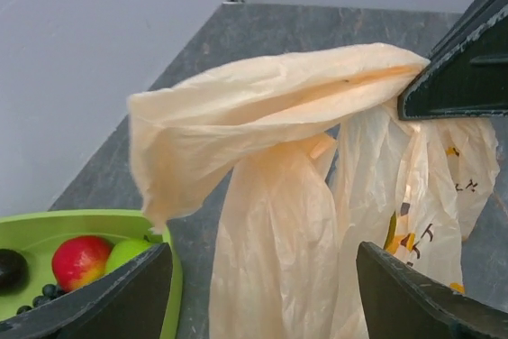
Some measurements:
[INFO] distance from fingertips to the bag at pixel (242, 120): 50 mm
